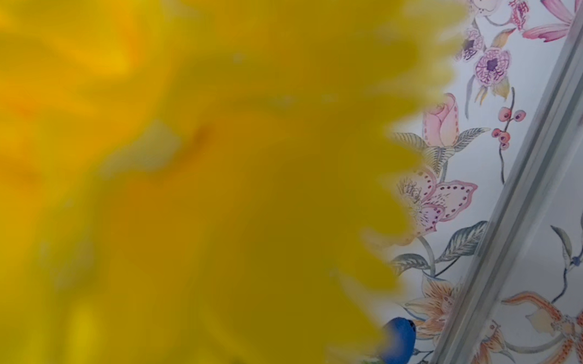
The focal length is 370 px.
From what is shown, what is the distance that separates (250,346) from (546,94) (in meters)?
0.51

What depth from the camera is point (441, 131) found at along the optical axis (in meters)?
0.49

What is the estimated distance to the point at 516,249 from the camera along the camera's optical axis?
1.742ft

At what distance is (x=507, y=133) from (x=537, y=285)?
18.7 cm

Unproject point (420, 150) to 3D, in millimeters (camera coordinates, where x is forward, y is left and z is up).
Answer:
(503, -173, 42)

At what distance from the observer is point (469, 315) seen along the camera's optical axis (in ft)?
1.99

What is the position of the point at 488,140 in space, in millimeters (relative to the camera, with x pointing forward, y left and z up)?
(496, -259, 53)

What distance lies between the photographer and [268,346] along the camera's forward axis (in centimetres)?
9.0

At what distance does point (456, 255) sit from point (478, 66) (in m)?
0.27

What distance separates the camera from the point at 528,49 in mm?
443

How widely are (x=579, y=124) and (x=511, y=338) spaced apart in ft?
0.93

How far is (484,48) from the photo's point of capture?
1.454ft

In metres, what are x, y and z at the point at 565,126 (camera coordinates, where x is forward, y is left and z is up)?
(0.457, -0.329, 0.064)

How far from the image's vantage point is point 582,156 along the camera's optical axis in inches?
17.59

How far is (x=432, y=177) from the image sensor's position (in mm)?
522

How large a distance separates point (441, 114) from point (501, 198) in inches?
5.93

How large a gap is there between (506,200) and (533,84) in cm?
14.9

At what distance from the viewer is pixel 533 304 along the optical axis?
0.51 meters
